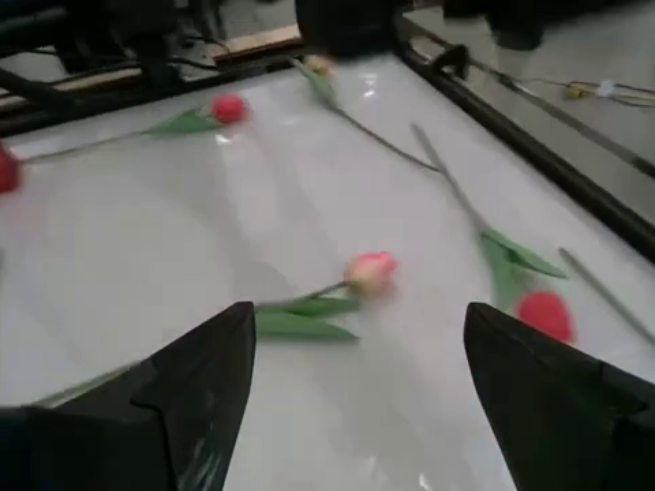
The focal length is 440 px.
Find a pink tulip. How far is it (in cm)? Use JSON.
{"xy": [371, 268], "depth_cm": 36.6}
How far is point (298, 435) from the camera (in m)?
0.303
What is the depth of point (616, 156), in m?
1.908
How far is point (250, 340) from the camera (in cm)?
9.8
